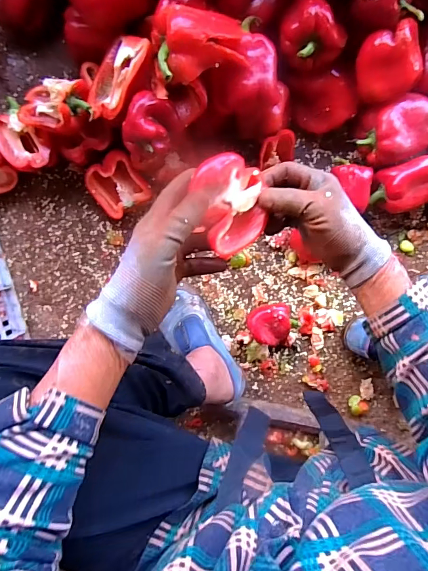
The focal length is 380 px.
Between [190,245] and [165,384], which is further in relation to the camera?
[165,384]

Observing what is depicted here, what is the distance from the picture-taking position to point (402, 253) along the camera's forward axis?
68.9cm

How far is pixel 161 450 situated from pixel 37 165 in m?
0.457

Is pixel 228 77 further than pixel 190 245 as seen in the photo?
Yes

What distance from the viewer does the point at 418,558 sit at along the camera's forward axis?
0.227 meters

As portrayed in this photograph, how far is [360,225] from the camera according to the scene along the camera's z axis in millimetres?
361

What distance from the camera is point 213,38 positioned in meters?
0.457

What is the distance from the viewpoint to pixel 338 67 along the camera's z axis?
0.604 m

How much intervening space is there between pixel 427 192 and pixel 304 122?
0.765ft

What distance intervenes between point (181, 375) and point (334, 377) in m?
0.324

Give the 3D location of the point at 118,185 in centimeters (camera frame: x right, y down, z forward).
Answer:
(-15.8, -16.7, 63.1)

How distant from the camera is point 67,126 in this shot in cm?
56.0

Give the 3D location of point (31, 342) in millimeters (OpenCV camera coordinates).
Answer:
(-188, 58, 409)

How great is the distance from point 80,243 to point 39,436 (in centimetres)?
44.6

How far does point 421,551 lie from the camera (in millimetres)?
231

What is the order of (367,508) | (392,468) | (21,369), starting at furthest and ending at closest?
1. (392,468)
2. (21,369)
3. (367,508)

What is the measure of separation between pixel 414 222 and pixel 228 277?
1.143ft

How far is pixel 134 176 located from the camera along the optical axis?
621 millimetres

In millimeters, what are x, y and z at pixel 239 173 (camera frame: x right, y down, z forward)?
(24, -107, 359)

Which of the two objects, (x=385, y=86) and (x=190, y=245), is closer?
(x=190, y=245)

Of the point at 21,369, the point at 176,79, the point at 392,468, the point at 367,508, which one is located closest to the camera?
the point at 367,508

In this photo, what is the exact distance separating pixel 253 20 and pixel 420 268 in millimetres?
500

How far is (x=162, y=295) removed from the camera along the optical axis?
1.045ft
